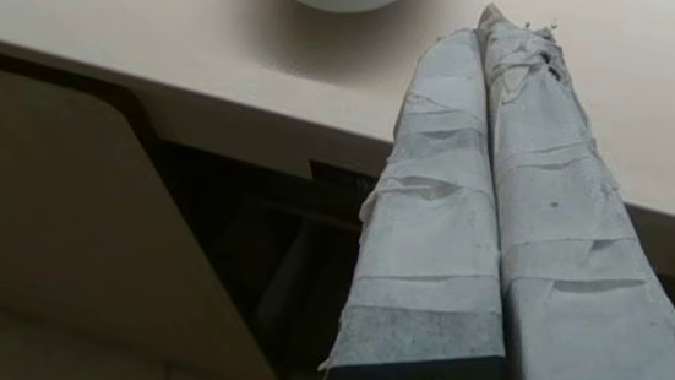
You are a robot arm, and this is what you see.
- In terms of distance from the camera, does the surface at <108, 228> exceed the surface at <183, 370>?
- No
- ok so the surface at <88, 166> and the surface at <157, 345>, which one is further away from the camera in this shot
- The surface at <157, 345>
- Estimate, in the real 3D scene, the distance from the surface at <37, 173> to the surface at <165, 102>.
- 22 centimeters
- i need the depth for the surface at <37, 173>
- 63 centimeters
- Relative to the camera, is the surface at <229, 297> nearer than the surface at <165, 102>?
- No
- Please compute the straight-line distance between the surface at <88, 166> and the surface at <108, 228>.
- 14 centimeters
